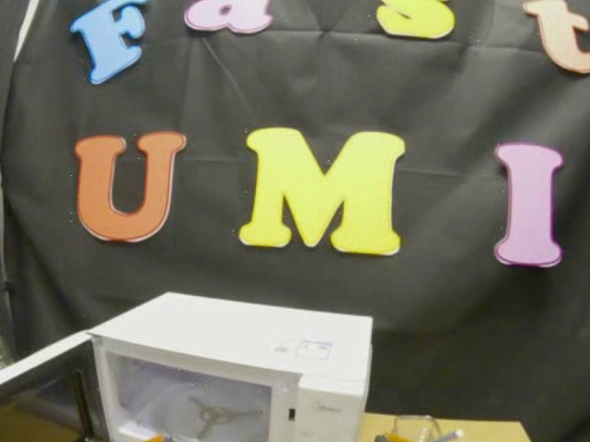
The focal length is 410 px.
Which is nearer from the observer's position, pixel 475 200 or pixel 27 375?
pixel 27 375

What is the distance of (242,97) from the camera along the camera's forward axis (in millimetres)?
940

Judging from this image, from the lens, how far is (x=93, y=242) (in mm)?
998

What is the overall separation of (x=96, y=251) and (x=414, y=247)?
805 mm

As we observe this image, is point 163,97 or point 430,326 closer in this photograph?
point 430,326

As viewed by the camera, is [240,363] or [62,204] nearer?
[240,363]

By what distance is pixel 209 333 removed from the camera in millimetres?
589

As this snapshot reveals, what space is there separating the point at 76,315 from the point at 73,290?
0.09 meters

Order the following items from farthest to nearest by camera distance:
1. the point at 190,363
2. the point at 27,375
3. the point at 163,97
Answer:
the point at 163,97
the point at 190,363
the point at 27,375

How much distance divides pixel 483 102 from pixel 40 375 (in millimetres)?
1031

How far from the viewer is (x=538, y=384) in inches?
30.17

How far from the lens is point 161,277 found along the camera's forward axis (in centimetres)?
95.5

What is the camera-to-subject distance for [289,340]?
0.58m

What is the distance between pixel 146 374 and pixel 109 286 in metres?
0.42

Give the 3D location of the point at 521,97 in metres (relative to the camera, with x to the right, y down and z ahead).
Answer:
(0.534, -0.355, 0.811)

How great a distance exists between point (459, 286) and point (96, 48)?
120.1cm

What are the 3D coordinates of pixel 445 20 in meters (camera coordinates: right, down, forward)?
(0.383, -0.593, 0.856)

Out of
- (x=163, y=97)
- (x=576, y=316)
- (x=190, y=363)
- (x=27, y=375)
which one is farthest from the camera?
(x=163, y=97)

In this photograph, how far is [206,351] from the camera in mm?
508

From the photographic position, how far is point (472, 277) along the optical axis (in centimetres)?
81.8

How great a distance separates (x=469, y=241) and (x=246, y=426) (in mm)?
625

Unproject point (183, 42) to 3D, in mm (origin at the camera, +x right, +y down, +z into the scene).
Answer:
(-280, -557, 956)

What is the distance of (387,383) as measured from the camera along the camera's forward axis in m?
0.85
